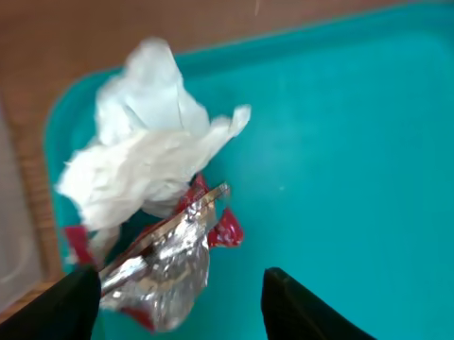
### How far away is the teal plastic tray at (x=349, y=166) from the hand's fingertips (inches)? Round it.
7 inches

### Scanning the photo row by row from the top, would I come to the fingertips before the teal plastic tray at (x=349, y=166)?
no

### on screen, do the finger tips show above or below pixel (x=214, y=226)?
below

